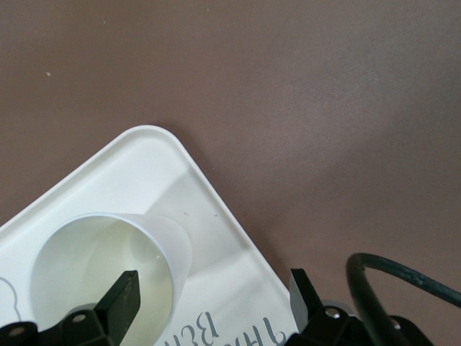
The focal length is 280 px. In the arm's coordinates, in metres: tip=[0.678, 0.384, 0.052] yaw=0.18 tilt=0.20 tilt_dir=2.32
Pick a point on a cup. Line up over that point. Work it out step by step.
Cup: at (109, 273)
Spot straight below the gripper: (225, 255)
Gap right in the picture ≈ -0.079 m
Gap up in the picture ≈ -0.007 m
Picture right, in the arm's axes = (cos(yaw), sin(yaw)) = (cos(0.18), sin(0.18)) = (0.984, 0.179)
Picture up, in the arm's axes = (-sin(yaw), cos(yaw)) = (-0.179, 0.984)
Move = gap right × picture right + gap up × picture up = -0.079 × (0.984, 0.179) + (-0.007) × (-0.179, 0.984) = (-0.076, -0.021) m
New position = tip + move = (0.678, 0.384) + (-0.076, -0.021) = (0.602, 0.363) m
Distance to move = √((-0.076)² + (-0.021)²) = 0.079 m
Lined up before moving (within 0.02 m)? 0.079 ≥ 0.02, so no
